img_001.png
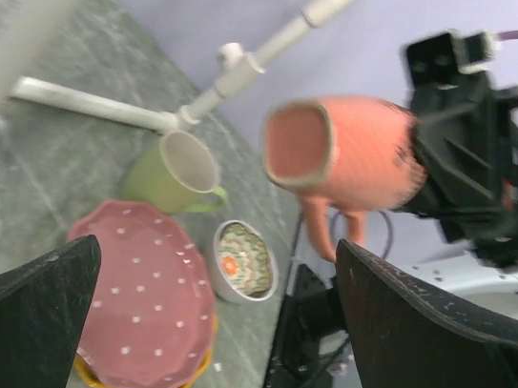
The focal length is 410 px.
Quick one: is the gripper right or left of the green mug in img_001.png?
Right.

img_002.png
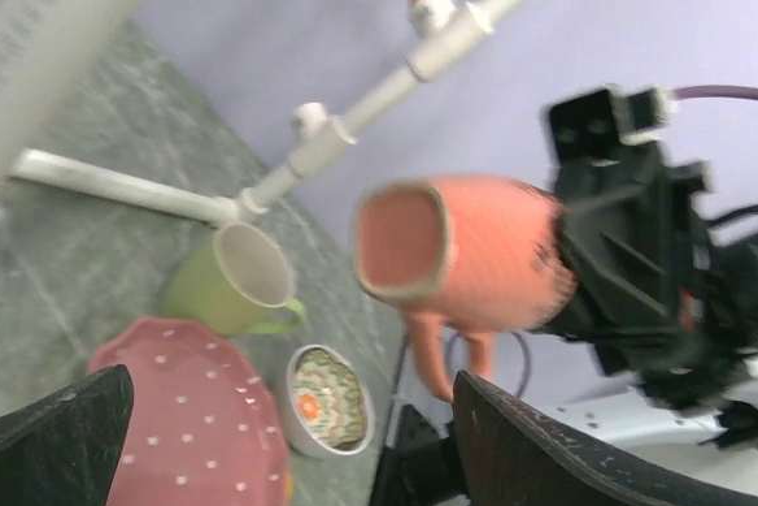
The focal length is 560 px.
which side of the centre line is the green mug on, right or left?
Left.

